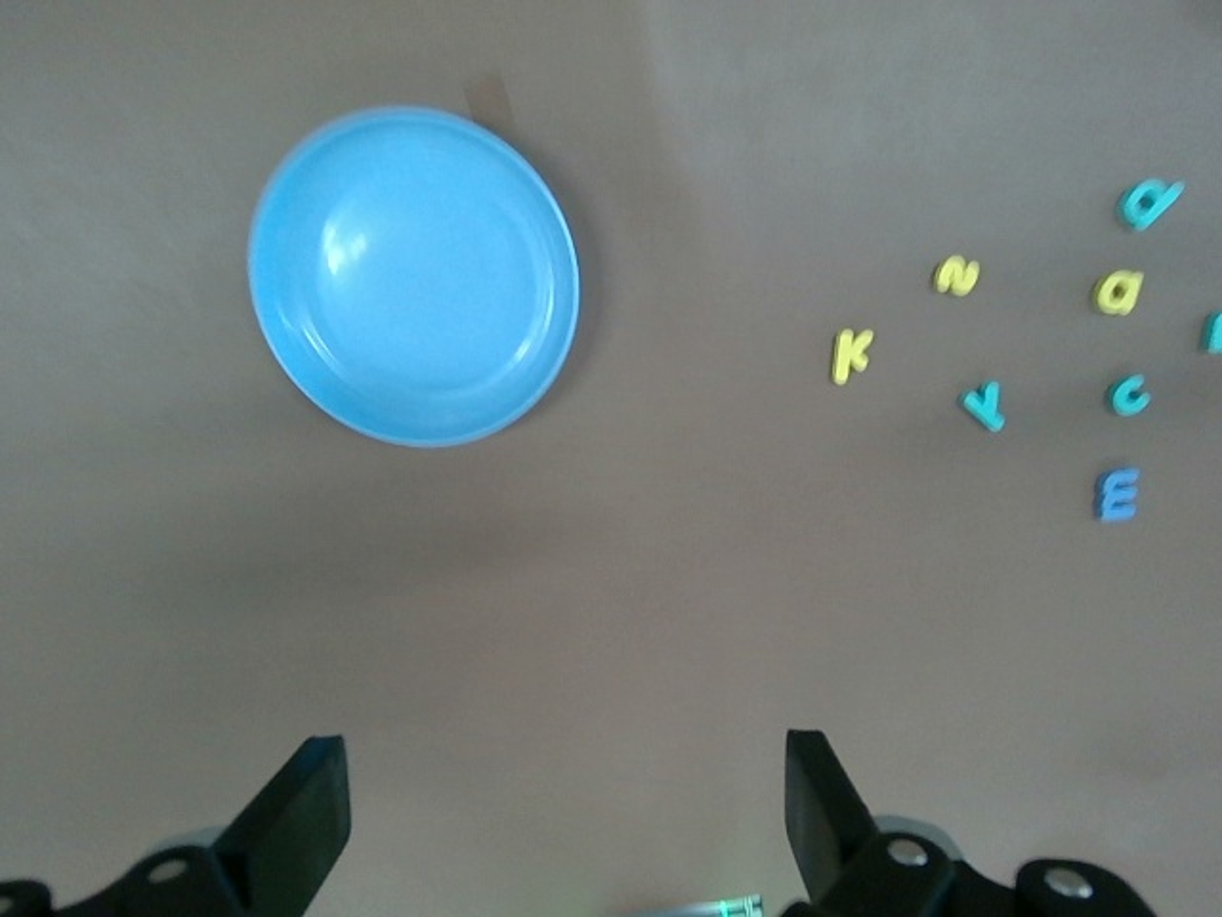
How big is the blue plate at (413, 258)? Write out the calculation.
Real span ≈ 19.9 cm
Edges: (413, 109), (413, 444)
Span in the image = 444 - 109 = 335 px
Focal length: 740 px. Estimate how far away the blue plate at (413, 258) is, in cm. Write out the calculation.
Depth = focal length · real span / span in the image = 740 · 19.9 / 335 = 44.0 cm
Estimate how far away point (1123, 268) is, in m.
0.480
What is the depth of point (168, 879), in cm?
10.0
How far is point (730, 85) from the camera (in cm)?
44.1
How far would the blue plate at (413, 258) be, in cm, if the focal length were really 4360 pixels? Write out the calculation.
Depth = focal length · real span / span in the image = 4360 · 19.9 / 335 = 259.0 cm
